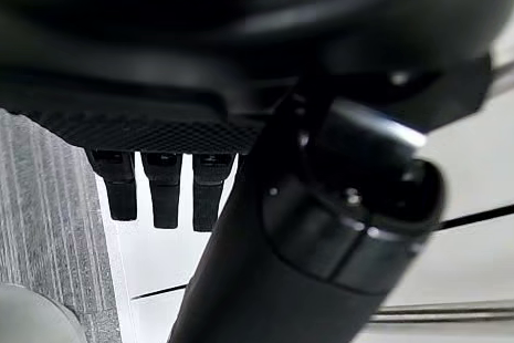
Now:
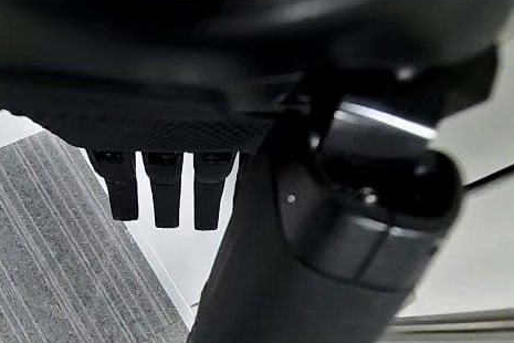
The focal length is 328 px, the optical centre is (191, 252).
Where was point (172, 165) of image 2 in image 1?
on the gripper
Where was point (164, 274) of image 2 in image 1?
[117, 262]
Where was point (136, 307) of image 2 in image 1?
[79, 281]
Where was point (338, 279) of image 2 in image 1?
on the gripper
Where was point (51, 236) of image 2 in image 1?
[26, 183]
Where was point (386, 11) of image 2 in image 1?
on the gripper
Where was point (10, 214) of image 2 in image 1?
out of view
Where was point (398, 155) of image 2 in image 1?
on the gripper
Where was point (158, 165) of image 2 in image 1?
on the gripper
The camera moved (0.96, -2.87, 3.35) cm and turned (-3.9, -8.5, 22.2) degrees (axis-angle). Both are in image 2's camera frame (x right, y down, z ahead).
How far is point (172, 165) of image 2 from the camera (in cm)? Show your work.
Match in image 1: it moves with the camera, so can't triangulate
Estimated depth ≈ 12.2 cm
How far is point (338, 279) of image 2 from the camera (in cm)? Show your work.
Match in image 1: it moves with the camera, so can't triangulate
Estimated depth ≈ 4.1 cm
